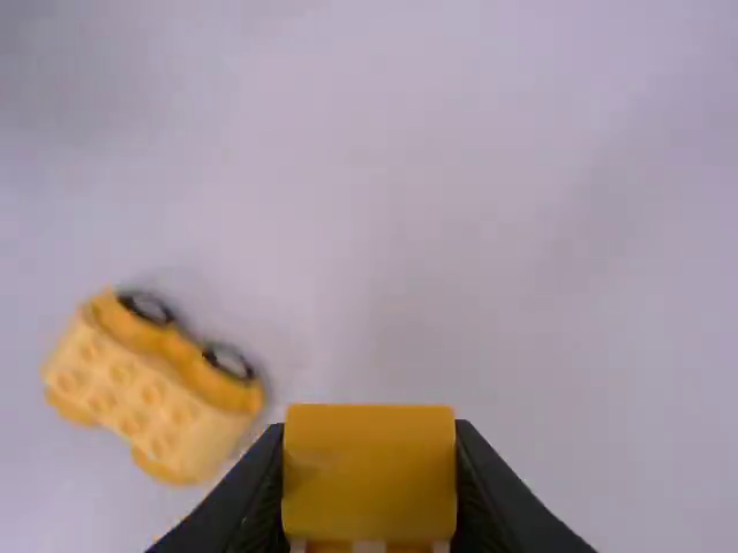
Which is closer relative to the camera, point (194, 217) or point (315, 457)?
point (315, 457)

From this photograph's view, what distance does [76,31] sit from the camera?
234 millimetres

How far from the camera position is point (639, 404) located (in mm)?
224

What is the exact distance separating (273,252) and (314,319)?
40 millimetres

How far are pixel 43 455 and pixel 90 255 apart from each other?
0.11m

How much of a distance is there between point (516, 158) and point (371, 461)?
0.624 ft

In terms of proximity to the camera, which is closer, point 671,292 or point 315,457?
point 315,457

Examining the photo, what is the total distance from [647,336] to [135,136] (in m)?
0.28

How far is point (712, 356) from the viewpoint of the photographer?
0.22 meters

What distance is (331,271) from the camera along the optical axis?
0.23m

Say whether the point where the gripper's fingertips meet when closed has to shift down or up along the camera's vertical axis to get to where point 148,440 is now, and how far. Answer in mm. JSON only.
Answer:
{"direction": "down", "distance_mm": 33}

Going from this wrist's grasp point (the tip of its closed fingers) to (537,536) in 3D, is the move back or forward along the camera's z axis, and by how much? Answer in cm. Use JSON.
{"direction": "back", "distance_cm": 4.1}

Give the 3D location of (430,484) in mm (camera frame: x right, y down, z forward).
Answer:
(11, 36, 80)

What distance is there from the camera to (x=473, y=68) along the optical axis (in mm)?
230

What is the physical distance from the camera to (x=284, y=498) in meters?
0.08

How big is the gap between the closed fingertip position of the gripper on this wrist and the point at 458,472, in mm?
21

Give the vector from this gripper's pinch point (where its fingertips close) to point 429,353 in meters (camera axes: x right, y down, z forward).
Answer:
(0.029, 0.001, 0.132)

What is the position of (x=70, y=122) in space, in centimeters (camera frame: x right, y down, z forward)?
(-15.6, -8.3, 23.3)

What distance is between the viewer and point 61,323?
0.23m

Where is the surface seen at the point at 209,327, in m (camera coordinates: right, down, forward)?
(-0.082, 0.023, 0.230)

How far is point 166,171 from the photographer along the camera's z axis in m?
0.23

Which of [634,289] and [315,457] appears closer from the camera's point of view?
[315,457]

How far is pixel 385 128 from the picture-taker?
0.23 metres

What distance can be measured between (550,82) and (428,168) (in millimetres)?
77

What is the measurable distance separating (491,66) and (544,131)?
4.3 cm
